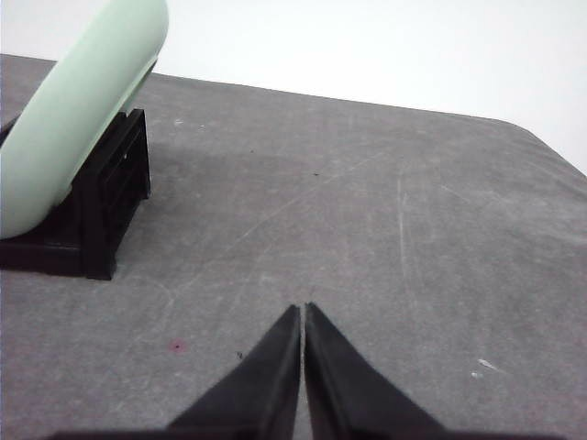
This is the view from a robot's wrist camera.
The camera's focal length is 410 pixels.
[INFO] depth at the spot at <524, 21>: 0.647 meters
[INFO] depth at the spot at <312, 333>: 0.104 meters
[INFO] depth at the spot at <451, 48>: 0.668 meters
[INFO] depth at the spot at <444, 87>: 0.702 meters
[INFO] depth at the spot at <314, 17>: 0.639 meters
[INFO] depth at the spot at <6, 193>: 0.205 meters
